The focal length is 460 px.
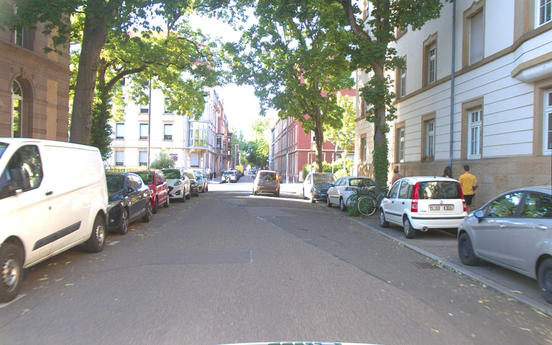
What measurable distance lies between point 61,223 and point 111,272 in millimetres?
1013

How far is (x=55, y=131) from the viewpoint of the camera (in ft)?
86.0

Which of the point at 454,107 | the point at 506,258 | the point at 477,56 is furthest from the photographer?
the point at 454,107

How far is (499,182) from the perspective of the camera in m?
14.3

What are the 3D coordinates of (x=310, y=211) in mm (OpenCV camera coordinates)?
(1167, 1538, 18124)

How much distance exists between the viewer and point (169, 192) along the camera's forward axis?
61.1 feet

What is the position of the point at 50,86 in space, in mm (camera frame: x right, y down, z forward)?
(-12744, -4381, 25731)

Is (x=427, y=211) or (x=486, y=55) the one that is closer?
(x=427, y=211)

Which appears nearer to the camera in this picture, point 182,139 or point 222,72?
point 222,72

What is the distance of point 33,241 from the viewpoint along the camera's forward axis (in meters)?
6.07

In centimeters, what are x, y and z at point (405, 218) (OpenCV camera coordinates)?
(332, 125, 1229)

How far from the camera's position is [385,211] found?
14008 mm

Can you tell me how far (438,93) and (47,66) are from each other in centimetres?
2027

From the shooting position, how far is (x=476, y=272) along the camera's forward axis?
7.68 m

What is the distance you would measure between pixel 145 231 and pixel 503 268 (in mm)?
8185

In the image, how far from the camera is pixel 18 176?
574 centimetres

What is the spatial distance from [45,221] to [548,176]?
37.9 ft

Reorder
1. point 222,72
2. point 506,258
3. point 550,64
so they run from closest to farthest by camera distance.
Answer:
1. point 506,258
2. point 550,64
3. point 222,72

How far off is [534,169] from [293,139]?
2115 inches

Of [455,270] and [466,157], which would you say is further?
[466,157]

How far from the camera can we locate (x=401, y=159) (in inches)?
958

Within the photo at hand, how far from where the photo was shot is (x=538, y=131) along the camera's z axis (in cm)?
1249

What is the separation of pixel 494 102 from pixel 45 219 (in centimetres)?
1330
